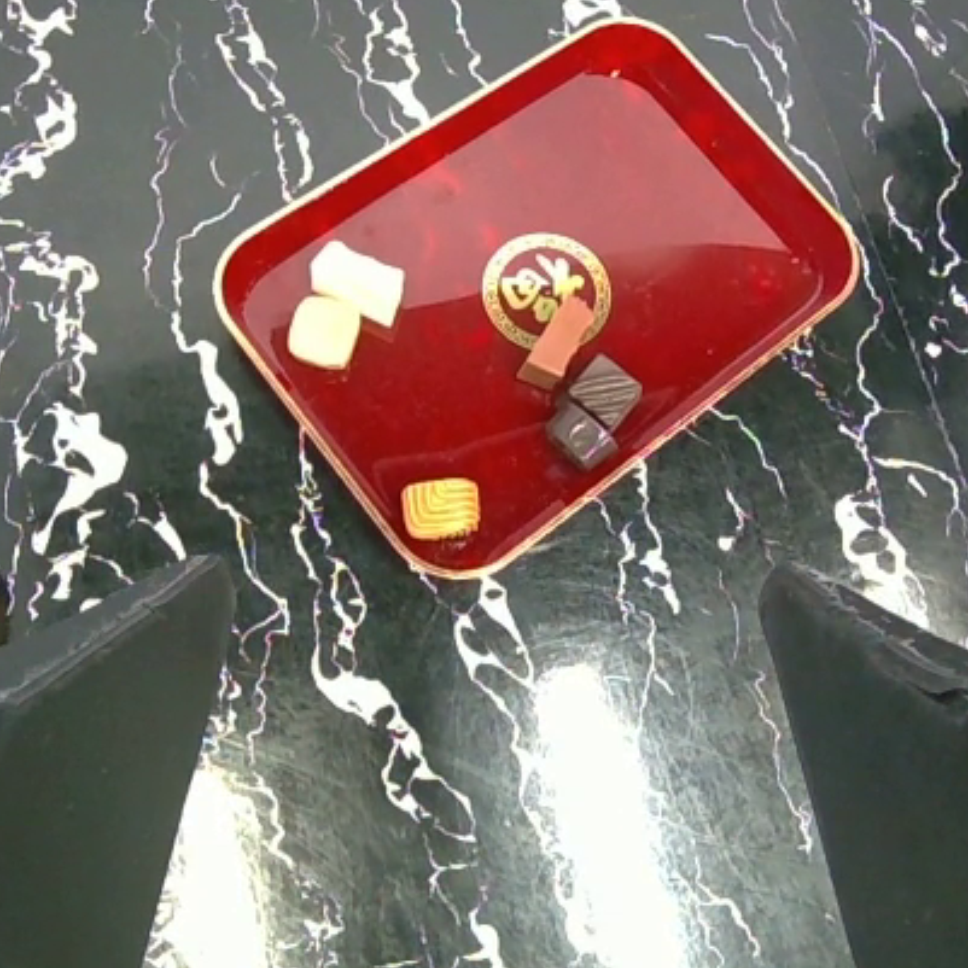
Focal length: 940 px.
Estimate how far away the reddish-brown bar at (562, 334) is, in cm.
37.8
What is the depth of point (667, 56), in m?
0.426
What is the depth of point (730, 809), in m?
0.355
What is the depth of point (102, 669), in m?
0.102
